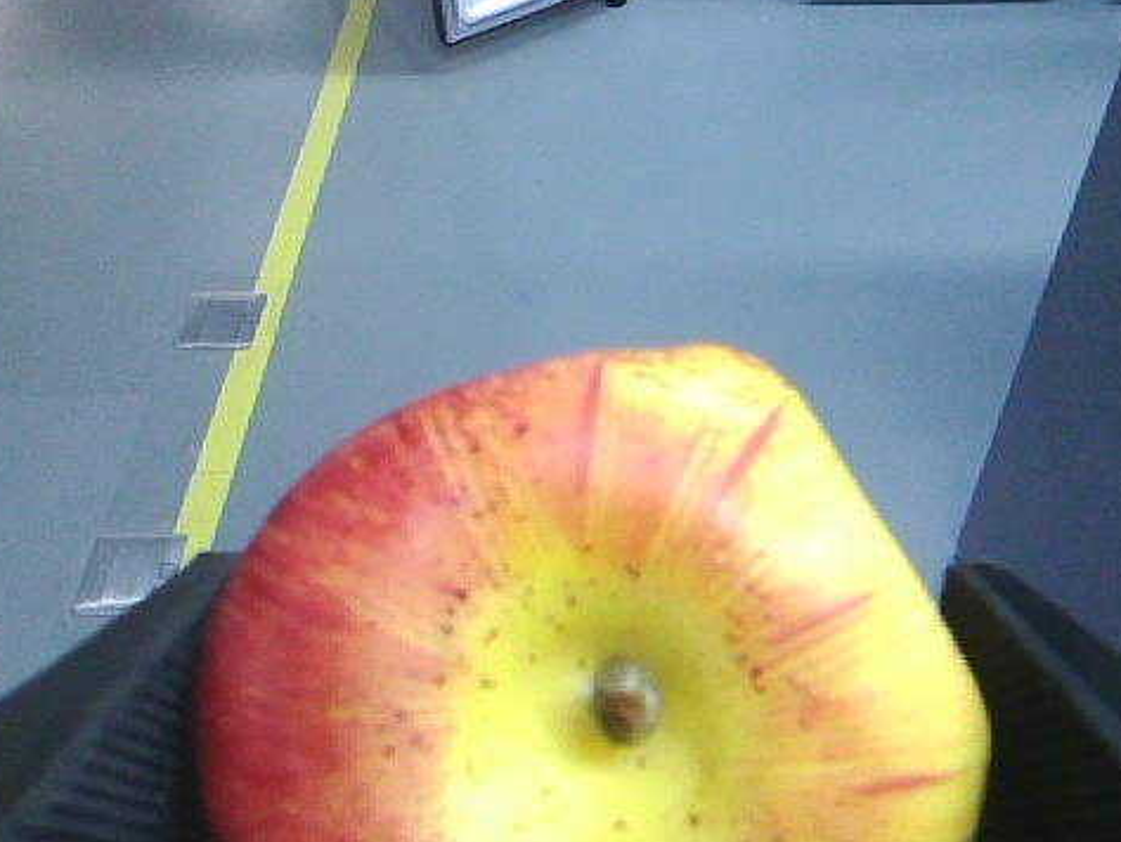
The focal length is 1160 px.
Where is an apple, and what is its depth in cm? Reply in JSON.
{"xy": [585, 670], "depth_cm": 10.1}
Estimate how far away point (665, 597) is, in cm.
9.9
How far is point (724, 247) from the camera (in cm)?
182.9
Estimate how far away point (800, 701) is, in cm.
9.5
